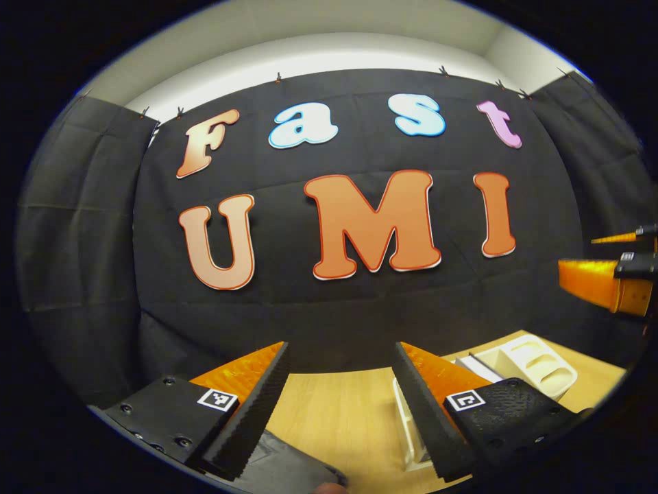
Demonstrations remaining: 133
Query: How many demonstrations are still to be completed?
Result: 133 demonstrations
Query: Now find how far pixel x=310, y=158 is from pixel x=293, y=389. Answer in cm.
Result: 85.0
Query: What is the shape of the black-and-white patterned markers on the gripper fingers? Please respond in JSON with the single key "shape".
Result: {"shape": "square"}
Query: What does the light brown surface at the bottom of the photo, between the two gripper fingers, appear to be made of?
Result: The surface appears to be made of wood.
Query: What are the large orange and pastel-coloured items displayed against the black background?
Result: Decorative letters
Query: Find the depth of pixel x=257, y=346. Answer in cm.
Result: 67.5
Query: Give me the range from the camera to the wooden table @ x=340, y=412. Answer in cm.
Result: 43.0
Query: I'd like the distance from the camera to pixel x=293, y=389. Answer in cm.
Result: 57.0
